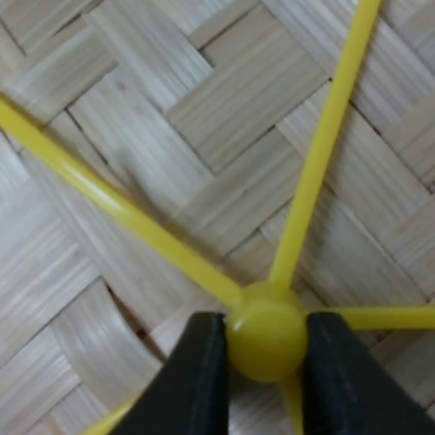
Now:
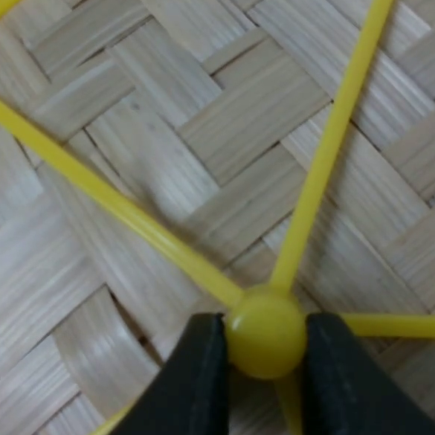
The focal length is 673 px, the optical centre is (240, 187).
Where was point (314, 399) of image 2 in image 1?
on the gripper
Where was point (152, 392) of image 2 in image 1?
on the gripper
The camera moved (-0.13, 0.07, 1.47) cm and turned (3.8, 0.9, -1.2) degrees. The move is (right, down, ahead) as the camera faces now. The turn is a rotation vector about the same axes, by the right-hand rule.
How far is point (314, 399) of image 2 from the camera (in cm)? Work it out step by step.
Match in image 1: it moves with the camera, so can't triangulate
Depth ≈ 9.9 cm
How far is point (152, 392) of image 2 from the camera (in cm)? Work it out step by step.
Match in image 1: it moves with the camera, so can't triangulate
Depth ≈ 8.8 cm
